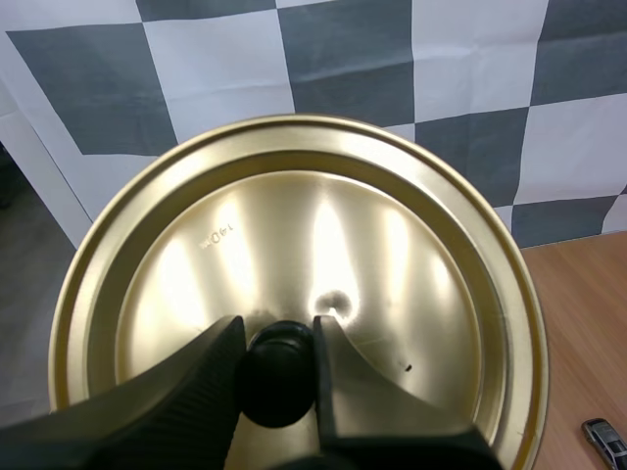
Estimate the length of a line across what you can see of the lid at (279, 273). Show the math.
Physical span ≈ 17.3 cm
Opposite edges: (80, 247), (538, 308)
Span in pixels = √((538 − 80)² + (308 − 247)²) = 462 px
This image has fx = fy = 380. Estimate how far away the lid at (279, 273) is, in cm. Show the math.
Distance = focal length × physical span / span in pixels = 380 × 17.3 / 462 = 14.2 cm
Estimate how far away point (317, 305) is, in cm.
14.7
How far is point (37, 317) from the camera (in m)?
1.567
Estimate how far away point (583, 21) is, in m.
0.452
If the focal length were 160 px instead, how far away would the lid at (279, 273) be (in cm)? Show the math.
Distance = focal length × physical span / span in pixels = 160 × 17.3 / 462 = 6.0 cm
